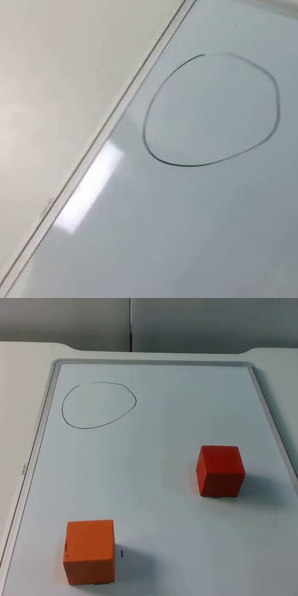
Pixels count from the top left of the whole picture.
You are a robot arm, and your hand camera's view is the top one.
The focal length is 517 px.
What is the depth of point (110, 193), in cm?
47.4
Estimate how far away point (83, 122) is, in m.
0.512
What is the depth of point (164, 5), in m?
0.548
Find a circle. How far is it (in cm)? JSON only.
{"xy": [211, 108], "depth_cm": 48.6}
